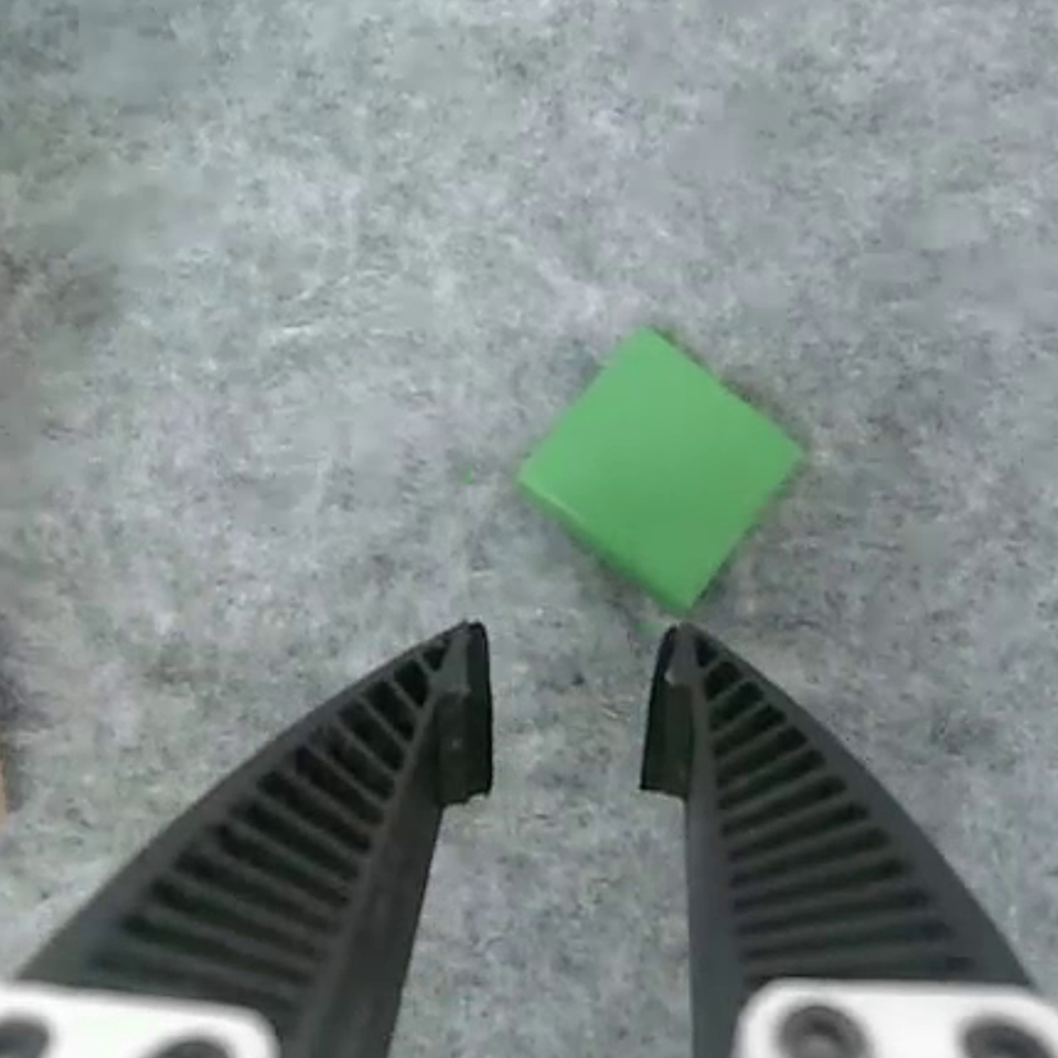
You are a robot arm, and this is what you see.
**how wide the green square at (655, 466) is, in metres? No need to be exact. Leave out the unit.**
0.04

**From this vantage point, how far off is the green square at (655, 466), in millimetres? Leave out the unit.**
187

